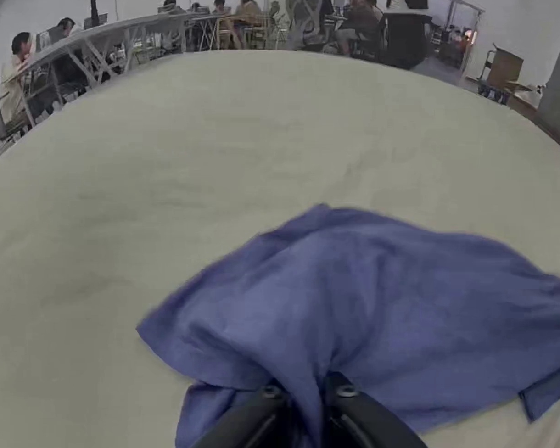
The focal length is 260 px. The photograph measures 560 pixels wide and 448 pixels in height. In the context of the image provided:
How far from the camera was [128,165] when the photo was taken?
32.7cm

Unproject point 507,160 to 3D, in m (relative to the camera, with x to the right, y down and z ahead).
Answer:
(0.468, -0.155, 0.401)

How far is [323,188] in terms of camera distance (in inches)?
11.02

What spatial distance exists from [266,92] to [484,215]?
1.576 ft

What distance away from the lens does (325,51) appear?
3.381m

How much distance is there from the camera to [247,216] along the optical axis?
0.247 m

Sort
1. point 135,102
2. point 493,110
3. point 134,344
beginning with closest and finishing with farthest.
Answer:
1. point 134,344
2. point 135,102
3. point 493,110

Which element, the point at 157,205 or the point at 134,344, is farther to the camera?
the point at 157,205

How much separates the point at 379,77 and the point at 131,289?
92.1 centimetres

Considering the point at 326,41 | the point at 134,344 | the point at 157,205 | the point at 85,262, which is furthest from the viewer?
the point at 326,41

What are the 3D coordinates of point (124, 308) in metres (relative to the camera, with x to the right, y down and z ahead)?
(-0.125, 0.062, 0.177)

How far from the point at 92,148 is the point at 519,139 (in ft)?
3.502

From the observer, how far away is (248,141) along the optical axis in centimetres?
35.9

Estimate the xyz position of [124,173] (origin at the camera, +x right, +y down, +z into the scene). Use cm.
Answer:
(-20.9, -7.3, 31.3)

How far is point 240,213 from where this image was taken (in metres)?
0.251

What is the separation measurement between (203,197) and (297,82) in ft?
1.619

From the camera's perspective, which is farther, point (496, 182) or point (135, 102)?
point (135, 102)

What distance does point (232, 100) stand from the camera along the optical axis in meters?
0.497

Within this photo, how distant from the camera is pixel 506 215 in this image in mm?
266

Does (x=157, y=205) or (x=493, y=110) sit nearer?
(x=157, y=205)

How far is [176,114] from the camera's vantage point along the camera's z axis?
1.486 feet

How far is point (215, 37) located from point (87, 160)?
4695 millimetres

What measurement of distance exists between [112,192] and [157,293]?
17.5 centimetres
